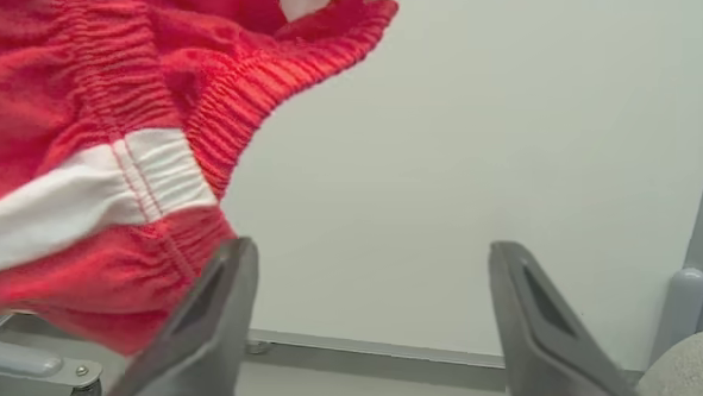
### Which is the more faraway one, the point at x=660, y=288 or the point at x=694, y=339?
The point at x=660, y=288.

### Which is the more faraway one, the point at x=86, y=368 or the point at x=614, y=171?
The point at x=86, y=368.

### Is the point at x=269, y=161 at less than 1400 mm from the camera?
Yes.

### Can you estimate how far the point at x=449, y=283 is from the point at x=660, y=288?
238 mm.

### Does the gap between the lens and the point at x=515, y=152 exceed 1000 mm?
No.

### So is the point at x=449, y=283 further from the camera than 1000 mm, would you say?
No.

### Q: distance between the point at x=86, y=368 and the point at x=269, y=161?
354 mm.

